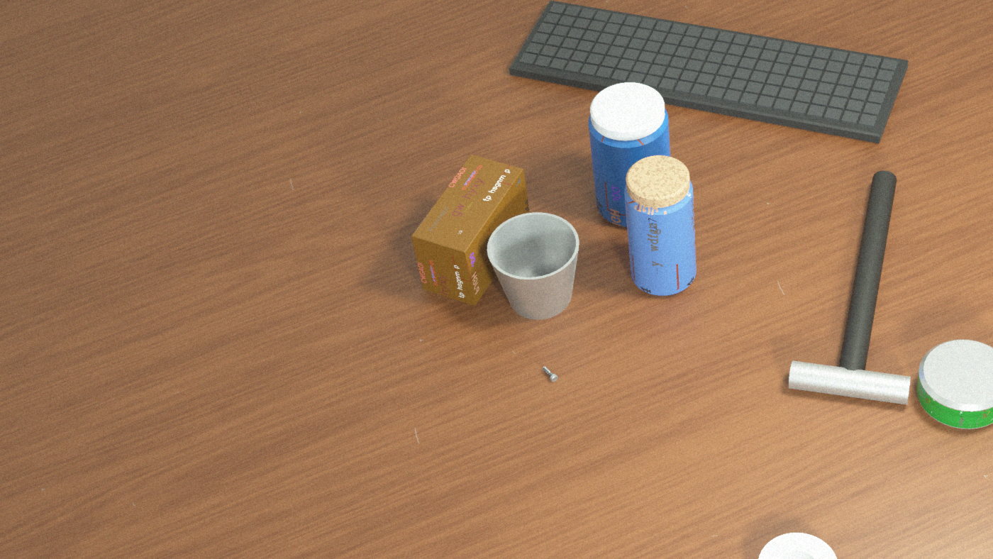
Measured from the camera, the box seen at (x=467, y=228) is 1.66m away.
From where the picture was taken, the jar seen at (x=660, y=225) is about 1.60m away.
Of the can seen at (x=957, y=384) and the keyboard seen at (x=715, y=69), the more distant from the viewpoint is the keyboard.
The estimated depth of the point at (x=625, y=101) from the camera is 1.67m.
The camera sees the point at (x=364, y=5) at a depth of 2.06m.
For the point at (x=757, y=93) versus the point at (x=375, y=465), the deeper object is the point at (x=757, y=93).
